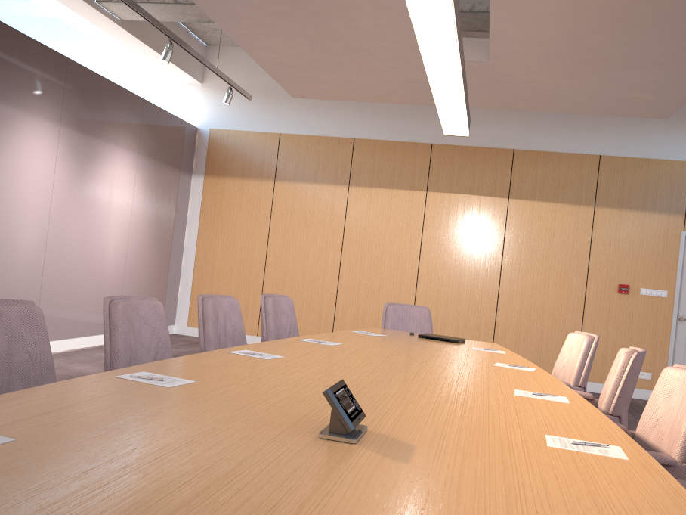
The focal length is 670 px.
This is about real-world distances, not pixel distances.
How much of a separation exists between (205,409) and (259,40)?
4441 mm

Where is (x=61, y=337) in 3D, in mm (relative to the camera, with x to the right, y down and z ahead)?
(-3019, 859, 7189)

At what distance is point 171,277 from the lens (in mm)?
9548

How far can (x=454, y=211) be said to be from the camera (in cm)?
901

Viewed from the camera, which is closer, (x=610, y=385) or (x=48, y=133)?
(x=610, y=385)

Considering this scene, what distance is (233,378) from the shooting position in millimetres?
2588

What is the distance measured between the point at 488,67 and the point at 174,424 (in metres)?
4.86

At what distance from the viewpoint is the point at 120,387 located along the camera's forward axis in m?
2.20

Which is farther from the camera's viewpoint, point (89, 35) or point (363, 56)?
point (89, 35)

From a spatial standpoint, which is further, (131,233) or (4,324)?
(131,233)

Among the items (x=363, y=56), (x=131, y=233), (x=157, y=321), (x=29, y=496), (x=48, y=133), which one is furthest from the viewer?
(x=131, y=233)

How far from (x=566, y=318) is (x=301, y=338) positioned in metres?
5.42

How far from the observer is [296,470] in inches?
60.2

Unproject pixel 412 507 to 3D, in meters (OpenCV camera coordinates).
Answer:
(0.14, 0.51, 1.37)

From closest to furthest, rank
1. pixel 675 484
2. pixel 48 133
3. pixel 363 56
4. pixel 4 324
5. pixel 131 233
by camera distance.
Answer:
pixel 675 484
pixel 4 324
pixel 363 56
pixel 48 133
pixel 131 233

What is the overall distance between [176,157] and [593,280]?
5.82 m

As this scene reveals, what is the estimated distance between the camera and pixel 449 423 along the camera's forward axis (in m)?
2.22

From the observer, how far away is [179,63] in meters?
9.13

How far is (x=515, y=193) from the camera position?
8.85 m

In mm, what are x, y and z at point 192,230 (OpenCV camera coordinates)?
(-2205, -398, 9802)

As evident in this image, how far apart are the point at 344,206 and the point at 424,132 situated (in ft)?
4.89

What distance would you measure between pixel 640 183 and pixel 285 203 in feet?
15.4

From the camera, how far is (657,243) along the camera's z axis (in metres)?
8.46
